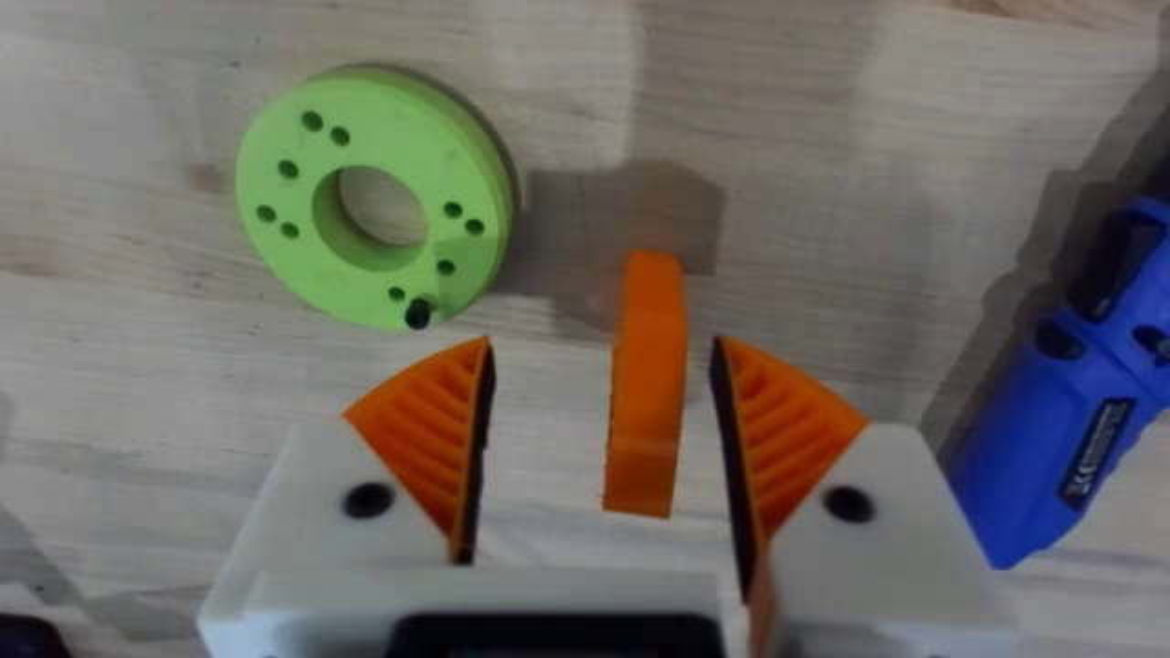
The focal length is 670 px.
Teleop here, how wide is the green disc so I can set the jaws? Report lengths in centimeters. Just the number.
8.6

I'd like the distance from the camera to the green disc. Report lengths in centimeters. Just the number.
20.0

